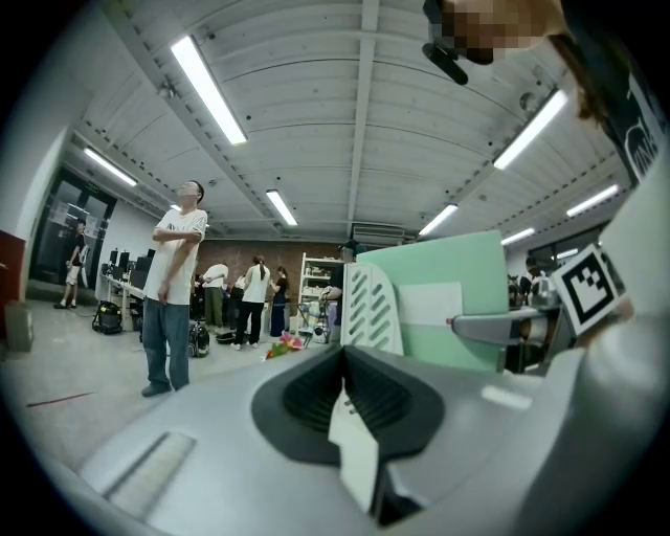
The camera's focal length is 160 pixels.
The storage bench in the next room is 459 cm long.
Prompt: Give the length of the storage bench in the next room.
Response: 459 cm

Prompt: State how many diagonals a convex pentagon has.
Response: A convex pentagon has five diagonals.

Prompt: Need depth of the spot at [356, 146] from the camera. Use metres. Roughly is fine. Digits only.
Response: 1.5

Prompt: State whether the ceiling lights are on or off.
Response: On

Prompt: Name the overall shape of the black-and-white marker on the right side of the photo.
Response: Square

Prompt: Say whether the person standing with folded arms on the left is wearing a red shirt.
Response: No, that person is wearing a white shirt.

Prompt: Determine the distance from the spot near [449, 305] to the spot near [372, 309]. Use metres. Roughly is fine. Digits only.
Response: 0.1

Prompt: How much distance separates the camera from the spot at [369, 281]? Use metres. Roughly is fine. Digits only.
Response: 0.3

